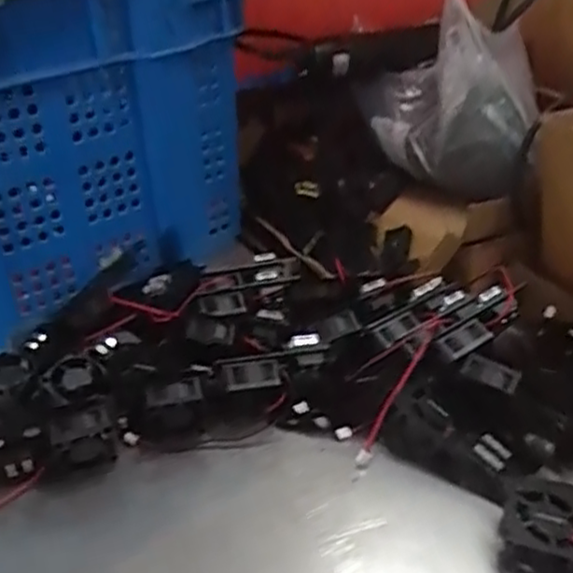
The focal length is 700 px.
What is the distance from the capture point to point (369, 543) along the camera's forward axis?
1.366 feet

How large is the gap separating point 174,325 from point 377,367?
0.162 m

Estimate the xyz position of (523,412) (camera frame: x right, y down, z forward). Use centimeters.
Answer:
(15.2, 8.1, 45.7)

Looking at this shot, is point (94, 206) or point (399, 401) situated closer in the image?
point (399, 401)

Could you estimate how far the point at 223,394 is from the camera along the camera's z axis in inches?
19.01

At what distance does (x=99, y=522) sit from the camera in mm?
459

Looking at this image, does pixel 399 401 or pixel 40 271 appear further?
pixel 40 271

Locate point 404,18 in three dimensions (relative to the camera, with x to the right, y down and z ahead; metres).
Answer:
(0.105, -0.239, 0.628)

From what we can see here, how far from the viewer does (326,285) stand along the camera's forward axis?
533mm

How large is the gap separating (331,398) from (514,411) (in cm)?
12.0

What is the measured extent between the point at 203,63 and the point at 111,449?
28.8cm

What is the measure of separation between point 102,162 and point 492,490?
0.370 metres

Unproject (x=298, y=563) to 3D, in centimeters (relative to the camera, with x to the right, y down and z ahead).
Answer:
(0.7, 16.0, 40.8)

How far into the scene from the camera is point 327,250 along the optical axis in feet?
2.135

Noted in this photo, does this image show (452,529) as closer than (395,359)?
Yes

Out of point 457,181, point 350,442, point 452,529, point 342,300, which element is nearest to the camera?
point 452,529

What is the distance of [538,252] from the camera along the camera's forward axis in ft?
1.908

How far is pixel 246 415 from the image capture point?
1.605 ft

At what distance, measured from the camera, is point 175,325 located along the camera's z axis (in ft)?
1.779

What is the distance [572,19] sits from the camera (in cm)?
59.3

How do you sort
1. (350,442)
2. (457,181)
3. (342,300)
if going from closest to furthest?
(350,442), (342,300), (457,181)

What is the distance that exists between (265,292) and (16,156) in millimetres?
226

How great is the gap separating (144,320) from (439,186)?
0.269 meters
